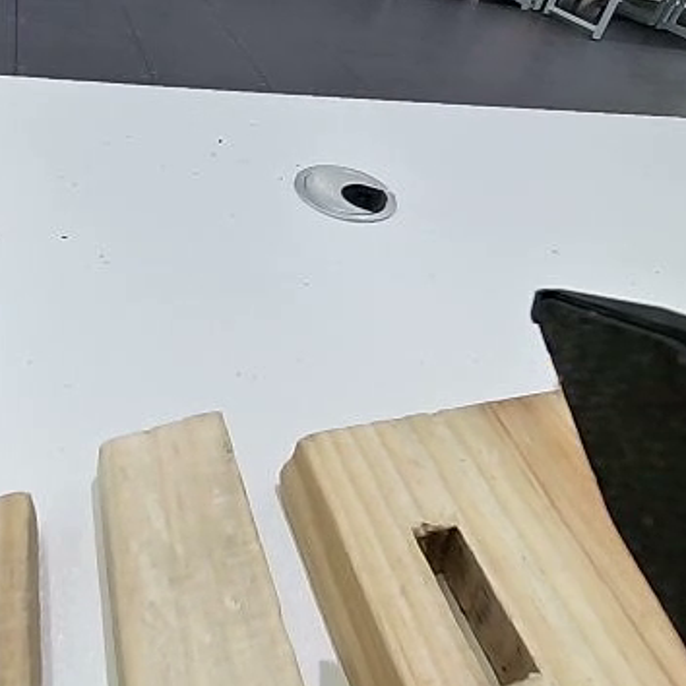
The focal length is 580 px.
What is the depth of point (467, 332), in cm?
26.7
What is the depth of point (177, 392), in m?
0.207
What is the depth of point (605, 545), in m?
0.155
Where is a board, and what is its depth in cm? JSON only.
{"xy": [204, 650], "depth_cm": 12.3}
